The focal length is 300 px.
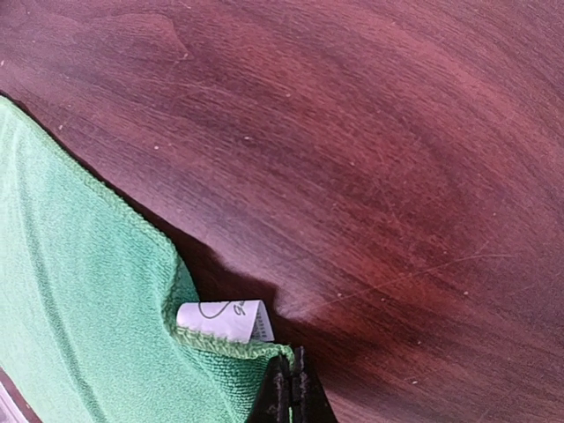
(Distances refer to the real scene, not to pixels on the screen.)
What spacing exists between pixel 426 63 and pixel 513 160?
39mm

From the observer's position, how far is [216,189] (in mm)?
99

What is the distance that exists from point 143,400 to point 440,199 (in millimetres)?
161

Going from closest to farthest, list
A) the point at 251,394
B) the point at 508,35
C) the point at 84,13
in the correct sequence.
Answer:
the point at 508,35, the point at 251,394, the point at 84,13

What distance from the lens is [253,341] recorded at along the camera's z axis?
94 mm

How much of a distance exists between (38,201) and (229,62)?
13.6 cm

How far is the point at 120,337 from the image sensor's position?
11.8cm

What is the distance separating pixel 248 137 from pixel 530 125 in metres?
0.091

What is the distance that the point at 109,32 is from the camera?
111mm

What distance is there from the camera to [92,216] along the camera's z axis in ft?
0.383

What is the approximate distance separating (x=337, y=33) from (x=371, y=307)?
87 mm

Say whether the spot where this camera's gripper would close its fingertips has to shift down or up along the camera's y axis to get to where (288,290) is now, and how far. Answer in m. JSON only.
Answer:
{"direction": "up", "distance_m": 0.028}

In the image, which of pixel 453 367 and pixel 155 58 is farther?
pixel 155 58

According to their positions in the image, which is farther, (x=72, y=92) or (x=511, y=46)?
(x=72, y=92)

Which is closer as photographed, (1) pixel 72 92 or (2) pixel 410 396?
(2) pixel 410 396

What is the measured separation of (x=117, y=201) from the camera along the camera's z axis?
0.112m

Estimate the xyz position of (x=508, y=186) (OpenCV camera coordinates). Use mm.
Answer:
(66, -7, 72)

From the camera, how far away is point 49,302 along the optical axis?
0.441ft

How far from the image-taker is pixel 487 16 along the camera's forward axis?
67 millimetres

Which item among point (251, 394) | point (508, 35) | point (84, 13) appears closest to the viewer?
point (508, 35)

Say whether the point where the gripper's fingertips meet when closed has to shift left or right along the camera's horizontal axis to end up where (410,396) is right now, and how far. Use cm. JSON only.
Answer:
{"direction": "right", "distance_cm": 4.2}

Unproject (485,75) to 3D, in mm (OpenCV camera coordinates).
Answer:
(61, -41, 71)

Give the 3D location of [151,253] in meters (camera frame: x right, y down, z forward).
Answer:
(-0.052, 0.017, 0.106)

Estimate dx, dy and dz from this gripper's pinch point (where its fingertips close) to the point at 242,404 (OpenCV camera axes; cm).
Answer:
(-1.9, 2.1, 0.7)

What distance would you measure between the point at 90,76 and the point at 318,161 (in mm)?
123

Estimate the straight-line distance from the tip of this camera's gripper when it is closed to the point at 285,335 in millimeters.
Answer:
13

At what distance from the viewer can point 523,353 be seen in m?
0.072
